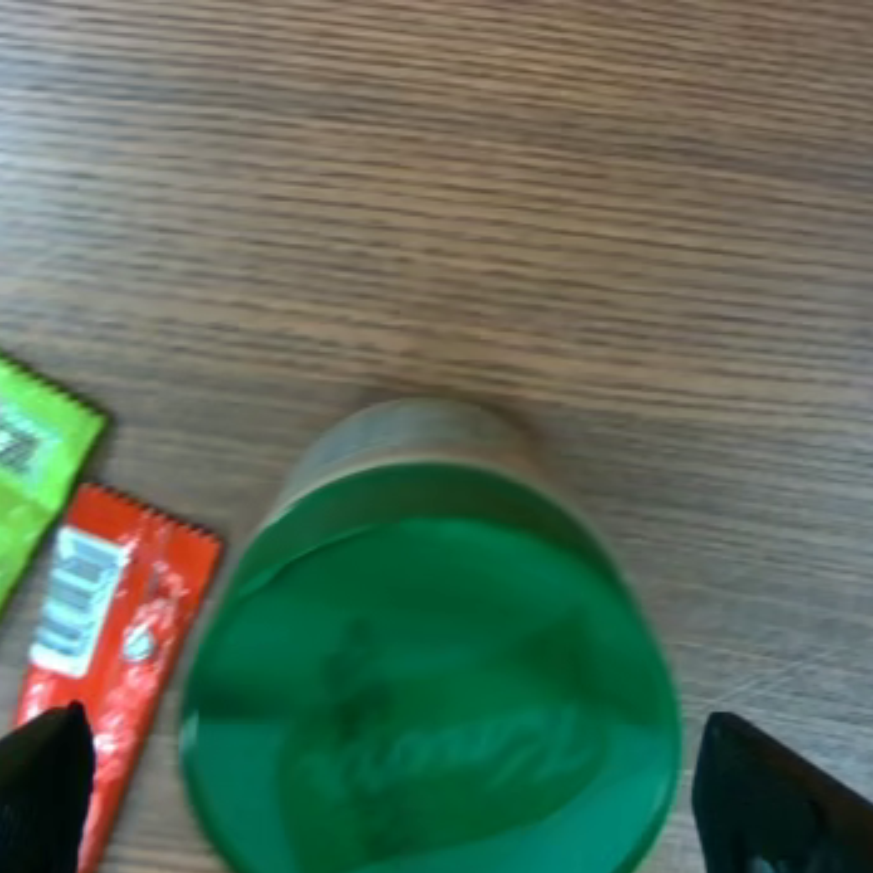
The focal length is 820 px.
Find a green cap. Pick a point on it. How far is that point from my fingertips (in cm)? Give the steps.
Where the fingertips would meet: at (390, 750), depth ≈ 9.5 cm
Green cap: at (431, 713), depth ≈ 10.2 cm
Forward = object depth − fingertip depth = 10.2 − 9.5 = 0.7 cm
Right of the fingertips ≈ 0.5 cm
Down from the fingertips ≈ -0.2 cm
Distance = √(forward² + right² + down²) = √(0.7² + 0.5² + (-0.2)²) = 0.9 cm
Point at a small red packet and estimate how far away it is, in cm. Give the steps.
Position in the image: (134, 557)
Edges: (27, 670), (152, 719)
Size in pixels = √((152 − 27)² + (719 − 670)²) = 134 px
True size ≈ 3.1 cm
Distance from the camera = focal length × true size ÷ size in pixels = 820 × 3.1 ÷ 134 = 19.0 cm
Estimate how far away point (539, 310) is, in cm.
17.3
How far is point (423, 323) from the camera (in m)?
0.175
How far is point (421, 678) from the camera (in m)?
0.101
